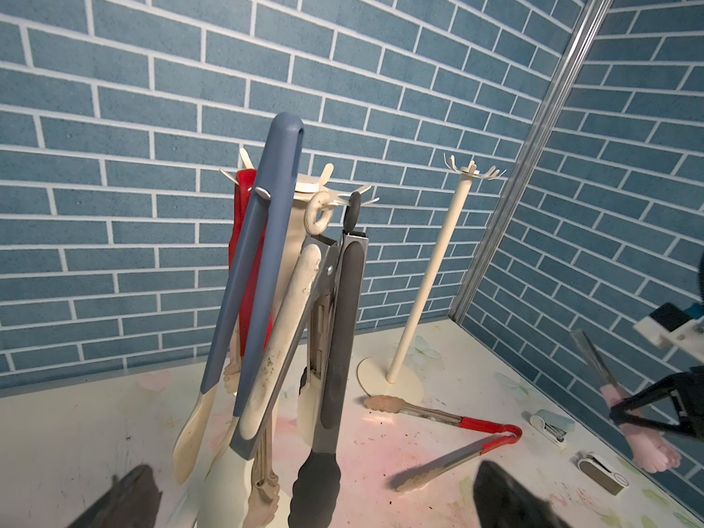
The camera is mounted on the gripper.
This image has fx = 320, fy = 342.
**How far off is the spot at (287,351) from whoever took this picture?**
18.6 cm

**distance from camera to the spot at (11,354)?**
43.1 cm

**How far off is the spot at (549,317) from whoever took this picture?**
85.1 cm

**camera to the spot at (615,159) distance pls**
74.9 cm

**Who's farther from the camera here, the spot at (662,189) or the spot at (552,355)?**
The spot at (552,355)

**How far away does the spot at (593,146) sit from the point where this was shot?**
77.8 cm

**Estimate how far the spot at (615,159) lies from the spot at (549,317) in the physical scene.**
34.5 cm

